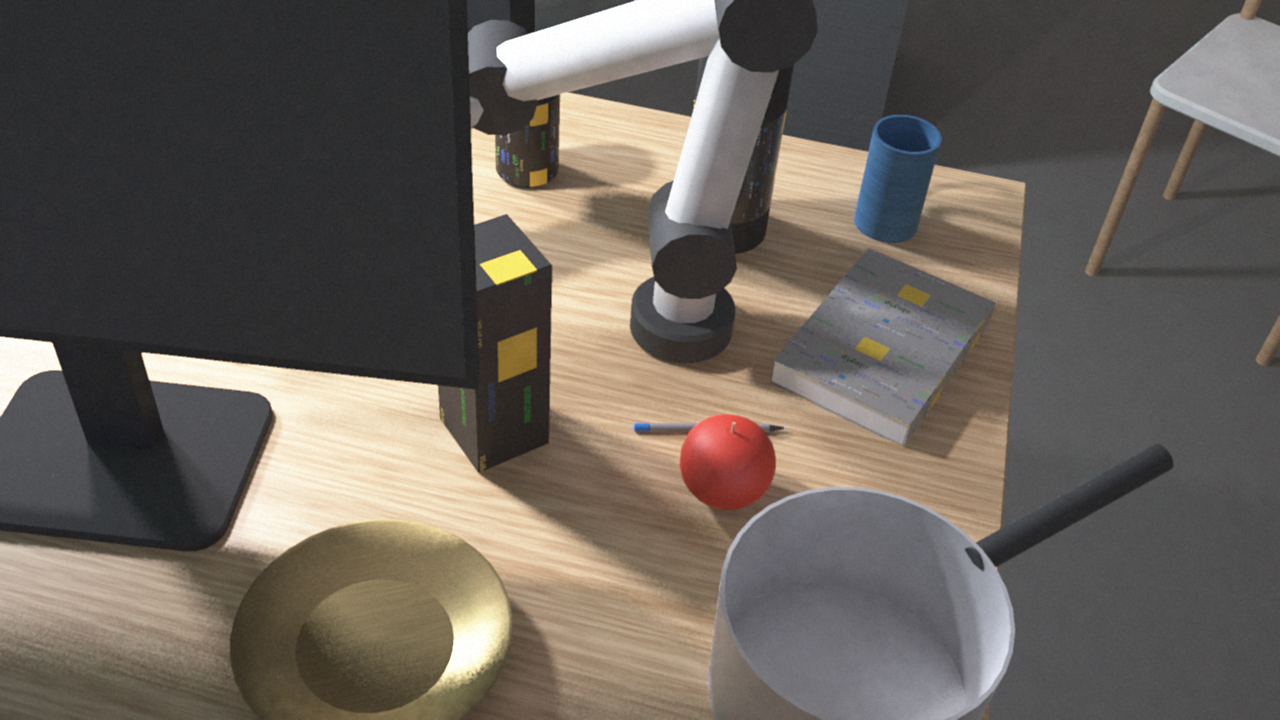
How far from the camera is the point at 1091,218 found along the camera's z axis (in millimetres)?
2905

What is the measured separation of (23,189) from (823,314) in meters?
0.683

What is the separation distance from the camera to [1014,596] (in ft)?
7.051

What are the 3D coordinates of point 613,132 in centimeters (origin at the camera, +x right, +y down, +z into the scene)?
(-3.0, -25.5, 145.8)

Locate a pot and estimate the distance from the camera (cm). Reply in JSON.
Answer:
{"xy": [878, 603], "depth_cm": 101.7}

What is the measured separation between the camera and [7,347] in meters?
1.162

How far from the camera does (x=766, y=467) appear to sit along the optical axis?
3.423 ft

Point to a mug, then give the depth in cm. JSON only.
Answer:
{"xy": [896, 178], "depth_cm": 129.1}

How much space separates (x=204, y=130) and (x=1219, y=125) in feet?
6.832

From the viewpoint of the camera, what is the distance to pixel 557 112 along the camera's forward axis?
132.9cm

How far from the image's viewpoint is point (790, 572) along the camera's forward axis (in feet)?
3.312

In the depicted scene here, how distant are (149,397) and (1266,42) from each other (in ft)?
7.693

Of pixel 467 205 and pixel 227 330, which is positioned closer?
pixel 467 205

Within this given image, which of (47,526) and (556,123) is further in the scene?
(556,123)

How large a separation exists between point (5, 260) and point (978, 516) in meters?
0.780

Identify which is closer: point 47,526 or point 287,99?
point 287,99

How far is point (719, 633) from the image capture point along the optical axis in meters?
0.886

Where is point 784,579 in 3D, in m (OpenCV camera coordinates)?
(0.112, 0.171, 1.013)

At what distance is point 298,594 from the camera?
3.224 feet
